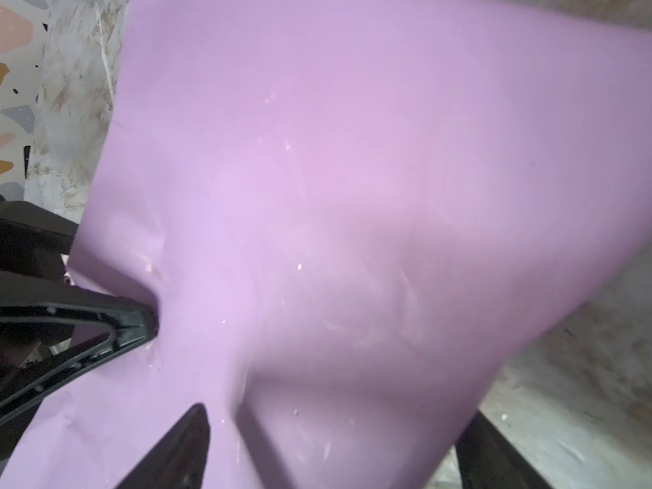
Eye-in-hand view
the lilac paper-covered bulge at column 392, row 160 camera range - 2.5 inches
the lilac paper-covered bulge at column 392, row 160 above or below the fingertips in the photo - above
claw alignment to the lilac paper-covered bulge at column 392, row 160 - 0.5 inches to the right / 2.8 inches up
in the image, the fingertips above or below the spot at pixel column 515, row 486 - above
